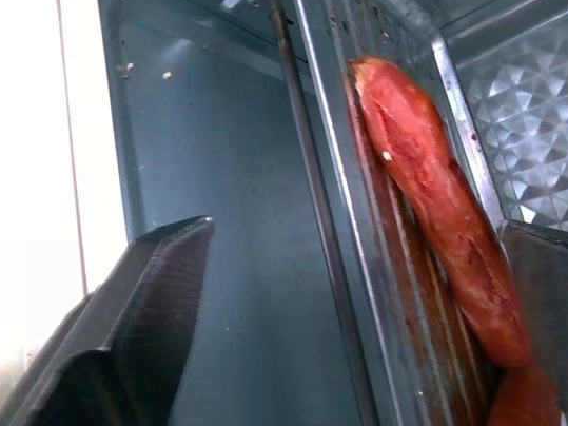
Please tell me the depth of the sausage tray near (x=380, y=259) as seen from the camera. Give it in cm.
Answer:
10.9cm
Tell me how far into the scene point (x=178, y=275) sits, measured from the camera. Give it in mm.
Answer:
80mm
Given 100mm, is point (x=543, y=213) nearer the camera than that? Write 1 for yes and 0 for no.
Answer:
0
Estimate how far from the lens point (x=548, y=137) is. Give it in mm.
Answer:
234mm
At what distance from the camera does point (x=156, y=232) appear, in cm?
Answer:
8.6cm
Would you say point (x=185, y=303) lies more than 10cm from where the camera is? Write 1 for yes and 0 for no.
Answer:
0
